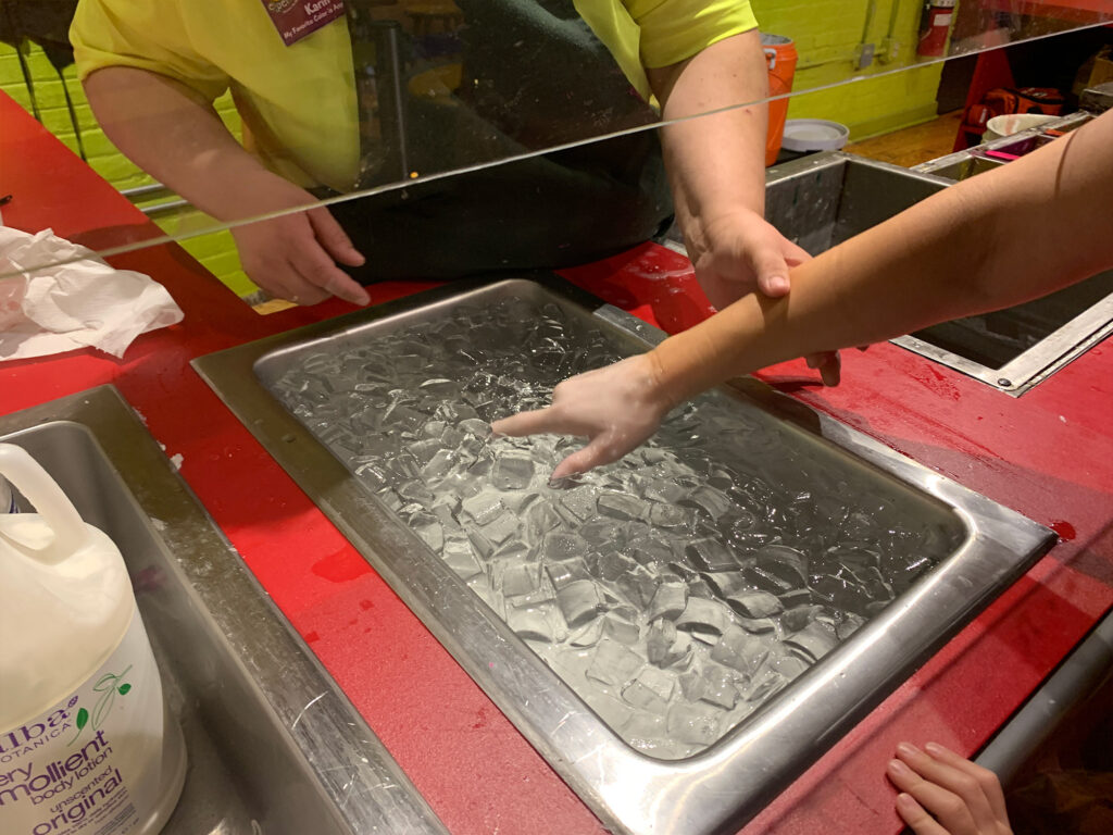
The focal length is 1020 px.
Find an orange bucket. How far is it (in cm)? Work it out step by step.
Location: (778, 87)
Edges: (772, 164), (780, 36)
Apparent size = sqrt((780 - 772)**2 + (164 - 36)**2) = 128 px
True size ~ 32.0 cm
Depth = focal length * true size / apparent size = 1020 * 32.0 / 128 = 255.0 cm
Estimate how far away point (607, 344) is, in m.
3.244
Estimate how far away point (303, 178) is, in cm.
193.3
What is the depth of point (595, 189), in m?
3.391
